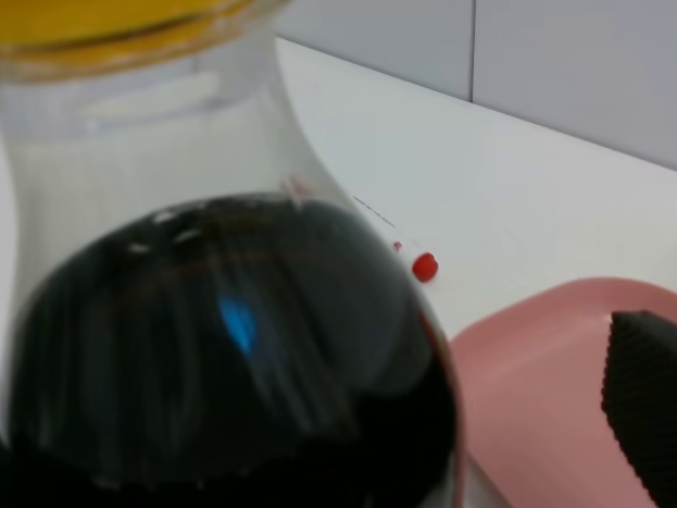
Estimate the true distance between the point at (475, 366) and the point at (531, 479). Answer in cm. A rough figure will do.
5

From where the camera is, is the point at (475, 366) the more distant one compared to the point at (509, 476)?
Yes

For this image, is the point at (591, 466) less than 10 cm away from the camera?
No

how far away is the point at (579, 444) from the camera in this shot
Answer in cm. A rough figure will do.
23

Tell me how far it is between the point at (579, 444) and the point at (510, 493). Answer in cm. A rough figure will do.
3

Can you tell how far the point at (493, 468) is from the camera, in cm? A rough figure will do.
22

Where along the depth axis is the point at (531, 479), counting from the camera, in cm? A rough figure will do.
22

